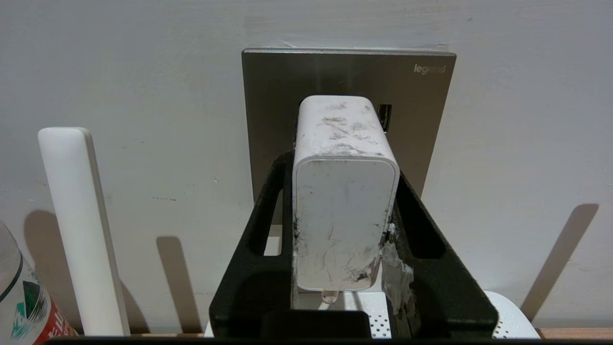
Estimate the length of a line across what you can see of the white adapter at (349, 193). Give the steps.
Real span ≈ 2.9 cm
Edge pixels: (292, 192), (394, 195)
Apparent span = sqrt((394 - 292)^2 + (195 - 192)^2) = 102 px
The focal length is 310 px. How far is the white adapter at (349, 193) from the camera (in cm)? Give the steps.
Depth = focal length * real span / apparent span = 310 * 2.9 / 102 = 8.8 cm
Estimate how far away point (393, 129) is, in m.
0.145
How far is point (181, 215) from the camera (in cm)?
17.3
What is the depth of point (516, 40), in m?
0.135
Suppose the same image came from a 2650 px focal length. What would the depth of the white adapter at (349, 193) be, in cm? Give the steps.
Depth = focal length * real span / apparent span = 2650 * 2.9 / 102 = 75.3 cm
